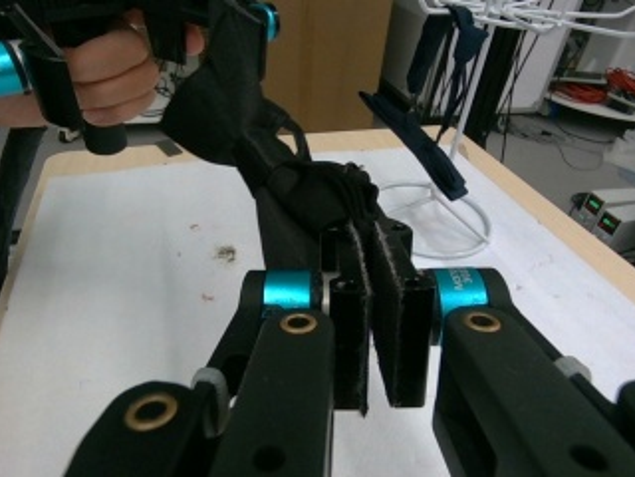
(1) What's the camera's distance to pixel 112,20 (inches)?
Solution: Roughly 7.9 inches.
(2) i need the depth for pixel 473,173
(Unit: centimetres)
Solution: 54.8 centimetres from the camera.
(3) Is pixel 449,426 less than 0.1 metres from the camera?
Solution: yes
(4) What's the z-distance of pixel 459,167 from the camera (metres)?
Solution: Approximately 0.555 metres.
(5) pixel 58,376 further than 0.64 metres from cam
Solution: no
